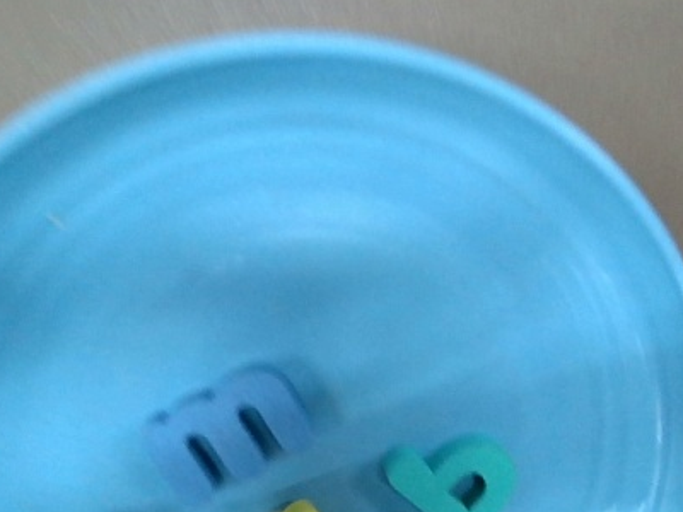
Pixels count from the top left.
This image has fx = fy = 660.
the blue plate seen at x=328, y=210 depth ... 15.6 centimetres.
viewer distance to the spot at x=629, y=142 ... 16.9 centimetres.
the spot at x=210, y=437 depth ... 15.3 centimetres.
